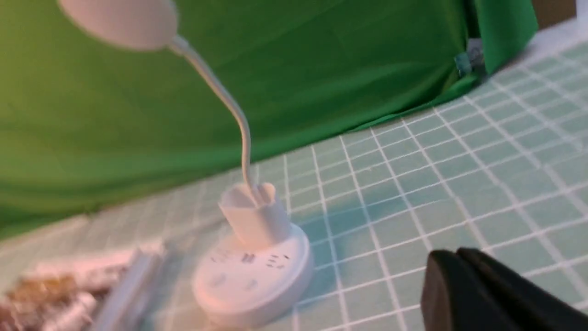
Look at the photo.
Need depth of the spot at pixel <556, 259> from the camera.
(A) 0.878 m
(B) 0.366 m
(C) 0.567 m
B
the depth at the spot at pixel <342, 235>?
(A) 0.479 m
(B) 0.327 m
A
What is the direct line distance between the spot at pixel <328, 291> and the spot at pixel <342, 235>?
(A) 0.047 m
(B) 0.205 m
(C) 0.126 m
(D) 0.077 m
D
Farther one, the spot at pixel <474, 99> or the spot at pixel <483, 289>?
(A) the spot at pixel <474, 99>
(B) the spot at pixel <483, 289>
A
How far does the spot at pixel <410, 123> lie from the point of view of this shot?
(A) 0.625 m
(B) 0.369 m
A
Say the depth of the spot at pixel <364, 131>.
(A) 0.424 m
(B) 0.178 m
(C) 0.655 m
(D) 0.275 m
C
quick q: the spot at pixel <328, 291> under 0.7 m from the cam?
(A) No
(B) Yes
B
